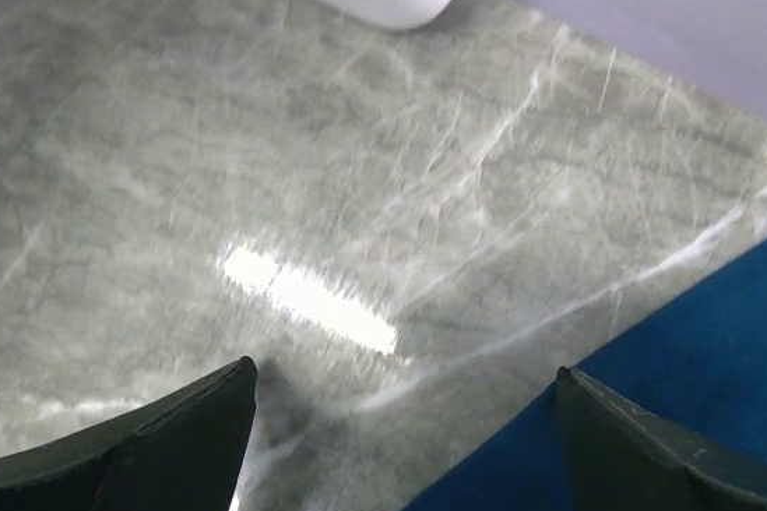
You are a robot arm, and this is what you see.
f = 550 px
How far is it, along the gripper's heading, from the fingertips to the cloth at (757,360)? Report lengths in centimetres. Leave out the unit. 0.6
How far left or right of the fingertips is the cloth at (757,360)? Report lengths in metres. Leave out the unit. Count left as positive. -0.099
